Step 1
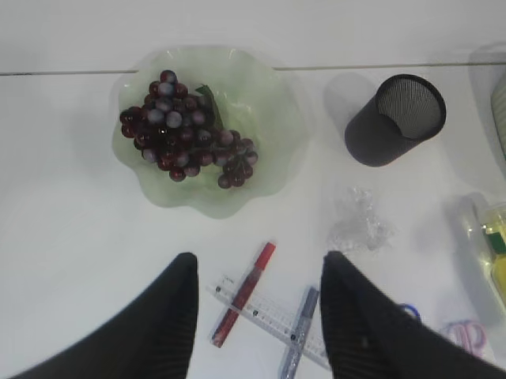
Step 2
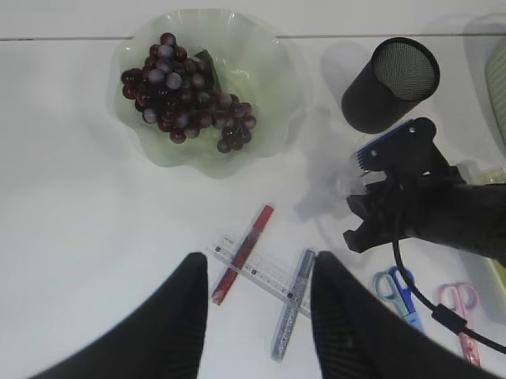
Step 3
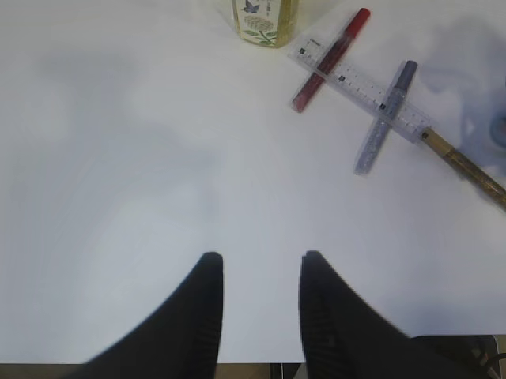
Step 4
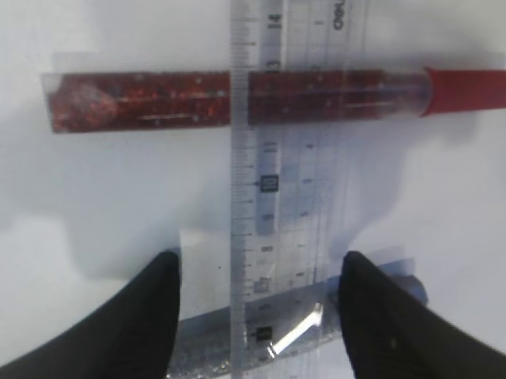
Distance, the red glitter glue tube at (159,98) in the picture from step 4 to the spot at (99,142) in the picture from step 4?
Straight line: 22 mm.
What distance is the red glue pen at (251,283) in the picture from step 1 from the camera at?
It's about 456 mm away.
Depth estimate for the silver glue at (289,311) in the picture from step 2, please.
Maybe 457 mm.
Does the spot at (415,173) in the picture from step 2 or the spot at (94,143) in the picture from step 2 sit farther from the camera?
The farther one is the spot at (94,143) in the picture from step 2.
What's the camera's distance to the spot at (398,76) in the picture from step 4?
Around 109 mm.
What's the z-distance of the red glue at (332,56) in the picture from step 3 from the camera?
That's 407 mm.
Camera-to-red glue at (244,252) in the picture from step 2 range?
Its depth is about 466 mm.
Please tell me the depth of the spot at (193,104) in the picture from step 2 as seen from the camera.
Roughly 444 mm from the viewpoint.
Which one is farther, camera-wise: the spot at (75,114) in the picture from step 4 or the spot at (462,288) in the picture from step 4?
The spot at (462,288) in the picture from step 4 lies farther out.
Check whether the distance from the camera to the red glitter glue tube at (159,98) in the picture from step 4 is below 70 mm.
No.
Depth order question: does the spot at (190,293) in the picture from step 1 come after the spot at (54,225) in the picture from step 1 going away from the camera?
No.
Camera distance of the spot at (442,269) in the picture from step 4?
The camera is 149 mm from the spot at (442,269) in the picture from step 4.
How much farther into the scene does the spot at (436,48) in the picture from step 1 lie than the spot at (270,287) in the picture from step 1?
Around 127 mm, I think.
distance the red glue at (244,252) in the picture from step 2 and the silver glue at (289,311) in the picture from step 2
86 mm or so.
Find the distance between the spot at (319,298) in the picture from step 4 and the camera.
The camera is 137 mm from the spot at (319,298) in the picture from step 4.
